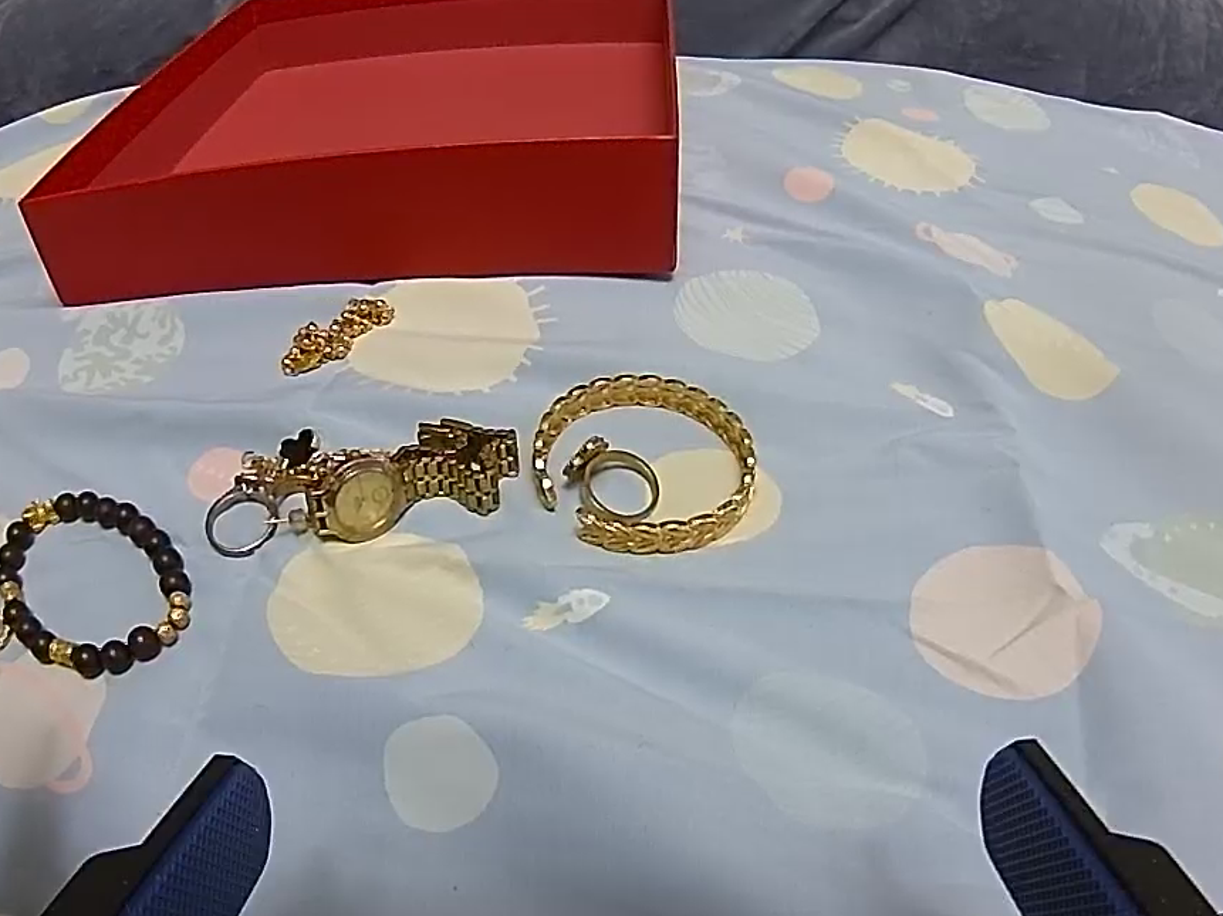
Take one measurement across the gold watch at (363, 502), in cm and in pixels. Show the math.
Physical size ≈ 2.4 cm
Edges: (358, 448), (367, 543)
Size in pixels = √((367 - 358)² + (543 - 448)²) = 95 px
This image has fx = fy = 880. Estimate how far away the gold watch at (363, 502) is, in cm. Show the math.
Distance from the camera = focal length · physical size / size in pixels = 880 · 2.4 / 95 = 22.2 cm
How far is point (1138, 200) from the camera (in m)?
0.34
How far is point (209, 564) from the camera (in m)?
0.21
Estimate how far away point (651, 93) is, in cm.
38.3
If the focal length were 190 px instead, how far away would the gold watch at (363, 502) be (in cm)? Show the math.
Distance from the camera = focal length · physical size / size in pixels = 190 · 2.4 / 95 = 4.8 cm
